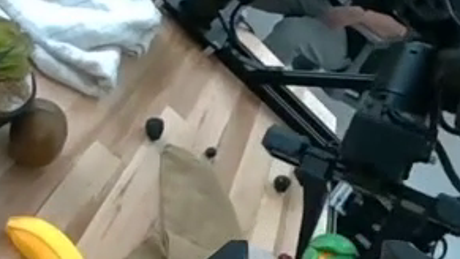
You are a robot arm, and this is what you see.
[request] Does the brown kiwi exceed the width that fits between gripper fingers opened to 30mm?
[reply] Yes
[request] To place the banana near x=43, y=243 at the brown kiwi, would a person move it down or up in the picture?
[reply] up
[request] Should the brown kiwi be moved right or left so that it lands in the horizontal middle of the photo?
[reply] right
